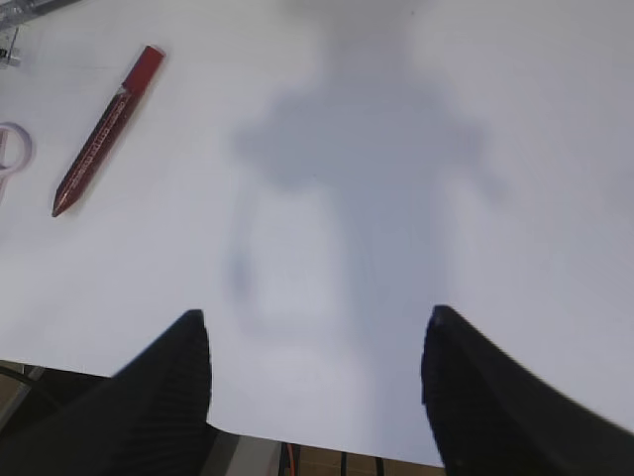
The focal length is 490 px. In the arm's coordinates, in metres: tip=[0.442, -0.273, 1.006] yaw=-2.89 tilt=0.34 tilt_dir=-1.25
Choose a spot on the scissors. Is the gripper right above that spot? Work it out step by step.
Scissors: at (7, 128)
Going straight down, the gripper lands at: (316, 228)
Gap right in the image ≈ -0.209 m
Gap up in the image ≈ 0.067 m
Image right, in the arm's axes = (cos(yaw), sin(yaw)) = (cos(-2.89), sin(-2.89)) = (-0.969, -0.249)
Image up, in the arm's axes = (-sin(yaw), cos(yaw)) = (0.249, -0.969)
Move = gap right × image right + gap up × image up = -0.209 × (-0.969, -0.249) + 0.067 × (0.249, -0.969) = (0.219, -0.013) m
Goal = tip + move = (0.442, -0.273) + (0.219, -0.013) = (0.661, -0.286) m
Distance to move = √(0.219² + (-0.013)²) = 0.219 m
Lined up (within 0.02 m)? 0.219 ≥ 0.02, so no
